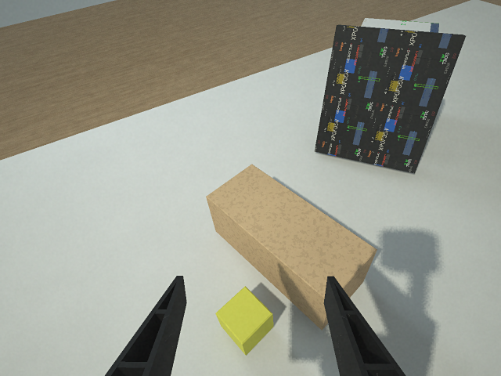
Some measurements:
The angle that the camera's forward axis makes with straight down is 42°.
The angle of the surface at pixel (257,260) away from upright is 0°.
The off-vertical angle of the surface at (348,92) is 18°.
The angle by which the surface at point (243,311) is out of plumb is 90°.
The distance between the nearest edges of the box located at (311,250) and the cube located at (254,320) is 1.1 inches.
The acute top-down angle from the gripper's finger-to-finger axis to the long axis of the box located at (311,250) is 46°.
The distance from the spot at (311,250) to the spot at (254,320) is 2.8 inches.
